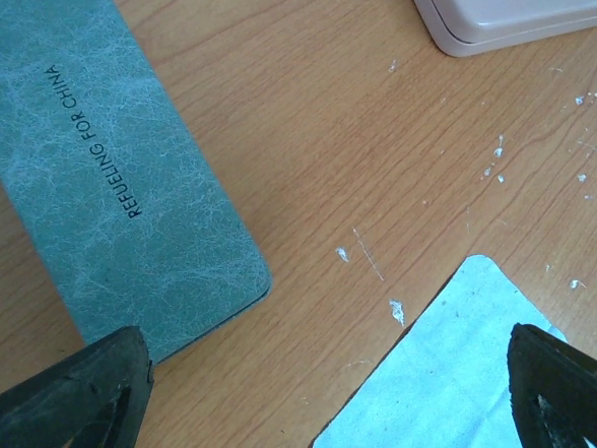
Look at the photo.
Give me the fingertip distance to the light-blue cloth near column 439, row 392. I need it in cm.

about 11.7 cm

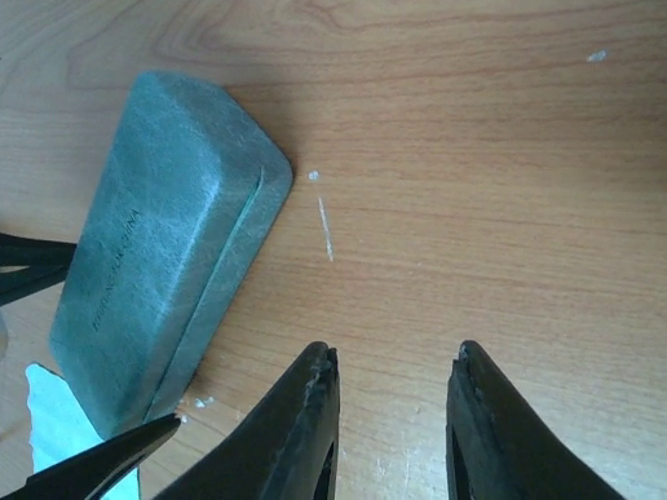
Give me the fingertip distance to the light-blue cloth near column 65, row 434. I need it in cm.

about 32.5 cm

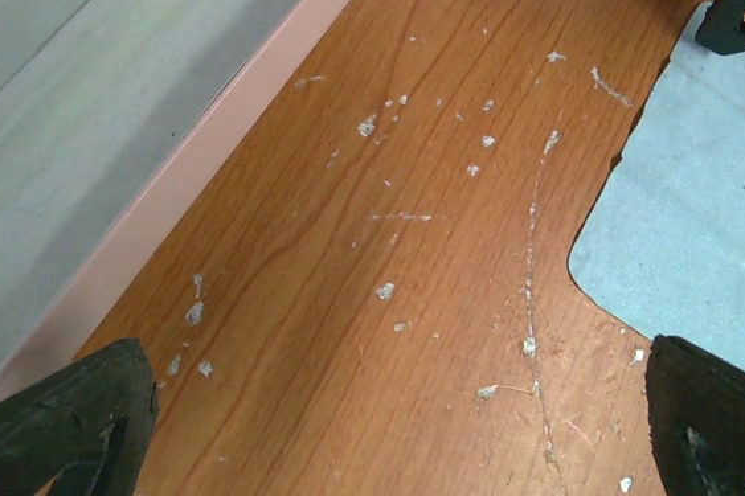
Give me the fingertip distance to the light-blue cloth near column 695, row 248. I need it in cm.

about 14.8 cm

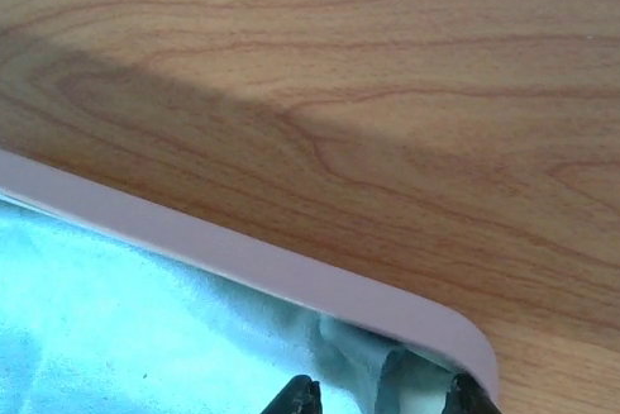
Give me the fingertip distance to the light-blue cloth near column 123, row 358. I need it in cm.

about 6.9 cm

